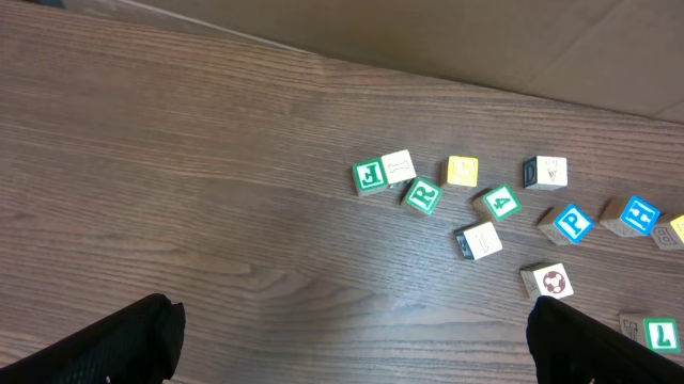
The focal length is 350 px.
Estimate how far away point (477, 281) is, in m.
0.364
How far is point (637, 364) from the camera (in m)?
0.060
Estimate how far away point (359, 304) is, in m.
0.361
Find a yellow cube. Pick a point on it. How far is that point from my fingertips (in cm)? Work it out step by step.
Where the fingertips would meet: pixel (339, 315), depth ≈ 9.5 cm
Yellow cube: pixel (460, 169), depth ≈ 35.5 cm
Ahead = object depth - fingertip depth = 35.5 - 9.5 = 26.0 cm
Right of the fingertips ≈ 12.1 cm
Down from the fingertips ≈ -5.8 cm
Distance = √(ahead² + right² + down²) = √(26.0² + 12.1² + (-5.8)²) = 29.3 cm
